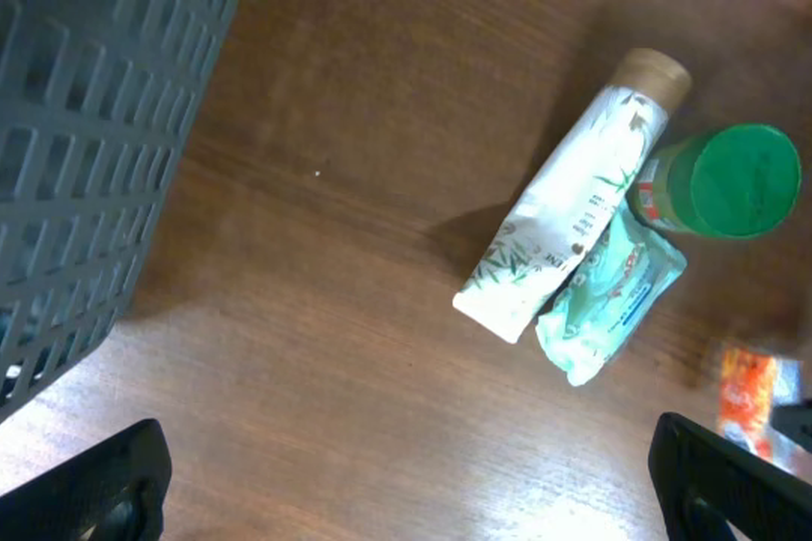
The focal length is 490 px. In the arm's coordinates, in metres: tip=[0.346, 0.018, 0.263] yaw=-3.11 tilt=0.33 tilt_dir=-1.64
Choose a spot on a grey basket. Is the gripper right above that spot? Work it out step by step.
Grey basket: at (69, 77)
Going straight down, the gripper lands at: (398, 270)
Error right in the image ≈ -0.121 m
Error up in the image ≈ 0.092 m
Image right, in the arm's axes = (cos(yaw), sin(yaw)) = (cos(-3.11), sin(-3.11)) = (-1.000, -0.032)
Image up, in the arm's axes = (-sin(yaw), cos(yaw)) = (0.032, -1.000)
Move = error right * image right + error up * image up = -0.121 * (-1.000, -0.032) + 0.092 * (0.032, -1.000) = (0.124, -0.088) m
Goal = tip + move = (0.346, 0.018) + (0.124, -0.088) = (0.470, -0.070) m
Length of the move = sqrt(0.124^2 + (-0.088)^2) = 0.152 m
Lined up (within 0.02 m)? 0.152 >= 0.02, so no
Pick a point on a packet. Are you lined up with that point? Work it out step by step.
Packet: at (630, 268)
Going straight down, the gripper lands at: (398, 270)
Error right in the image ≈ 0.154 m
Error up in the image ≈ 0.009 m
Image right, in the arm's axes = (cos(yaw), sin(yaw)) = (cos(-3.11), sin(-3.11)) = (-1.000, -0.032)
Image up, in the arm's axes = (-sin(yaw), cos(yaw)) = (0.032, -1.000)
Move = error right * image right + error up * image up = 0.154 * (-1.000, -0.032) + 0.009 * (0.032, -1.000) = (-0.154, -0.014) m
Goal = tip + move = (0.346, 0.018) + (-0.154, -0.014) = (0.192, 0.004) m
Length of the move = sqrt((-0.154)^2 + (-0.014)^2) = 0.155 m
Lined up (within 0.02 m)? 0.155 >= 0.02, so no
